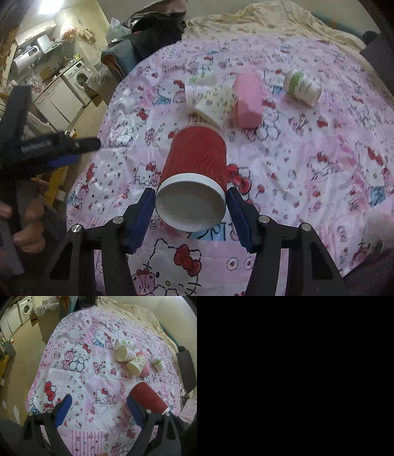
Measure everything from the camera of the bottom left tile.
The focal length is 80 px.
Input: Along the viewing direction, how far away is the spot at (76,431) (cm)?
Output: ~14.5 centimeters.
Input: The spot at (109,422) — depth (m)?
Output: ~0.187 meters.
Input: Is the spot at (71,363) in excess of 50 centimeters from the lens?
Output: No.
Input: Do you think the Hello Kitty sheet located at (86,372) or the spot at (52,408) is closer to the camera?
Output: The spot at (52,408).
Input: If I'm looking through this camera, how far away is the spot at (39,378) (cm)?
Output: ~20.4 centimeters.
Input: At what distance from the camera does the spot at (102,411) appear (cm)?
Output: ~20.4 centimeters.
